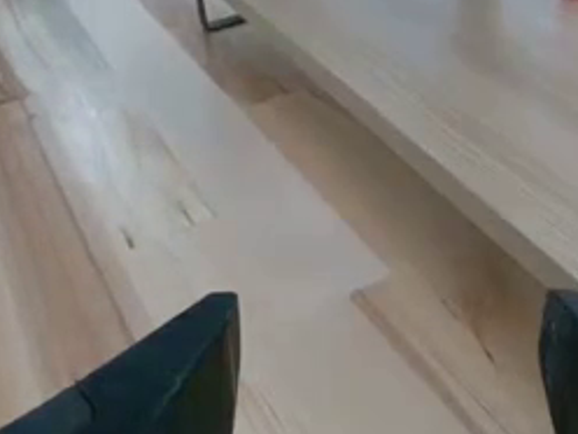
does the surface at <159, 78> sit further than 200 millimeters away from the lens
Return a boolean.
True

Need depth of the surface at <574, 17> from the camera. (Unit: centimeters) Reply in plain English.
From the viewpoint of this photo, the surface at <574, 17> is 34 centimeters away.

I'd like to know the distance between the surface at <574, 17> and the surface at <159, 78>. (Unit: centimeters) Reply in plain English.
Measured point to point, the surface at <574, 17> and the surface at <159, 78> are 23 centimeters apart.

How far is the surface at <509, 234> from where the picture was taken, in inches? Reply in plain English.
The distance from the camera to the surface at <509, 234> is 9 inches.

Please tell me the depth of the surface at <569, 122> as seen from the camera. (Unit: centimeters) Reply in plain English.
From the lens, the surface at <569, 122> is about 27 centimeters away.

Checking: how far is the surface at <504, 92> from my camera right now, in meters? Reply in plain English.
From the lens, the surface at <504, 92> is about 0.30 meters away.

